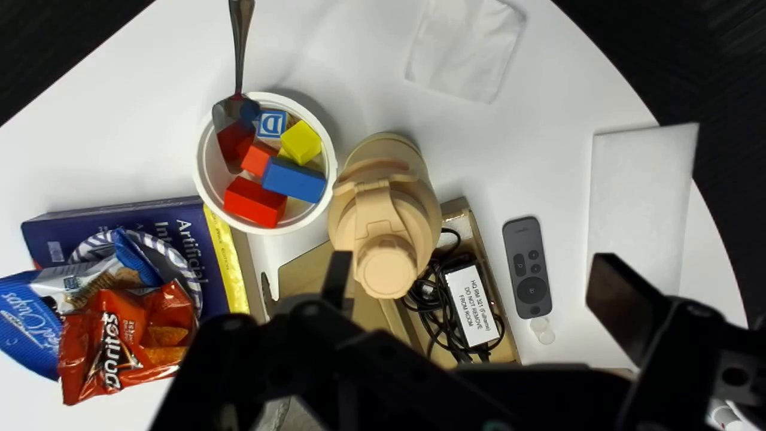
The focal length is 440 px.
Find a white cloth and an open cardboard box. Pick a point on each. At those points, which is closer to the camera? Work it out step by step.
White cloth: pixel (464, 51), depth: about 47.5 cm
Open cardboard box: pixel (478, 239), depth: about 53.3 cm
Comparison: 47.5 < 53.3
Closer to the camera: white cloth
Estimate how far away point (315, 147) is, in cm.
46.1
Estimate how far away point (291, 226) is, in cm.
48.2
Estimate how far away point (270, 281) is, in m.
0.569
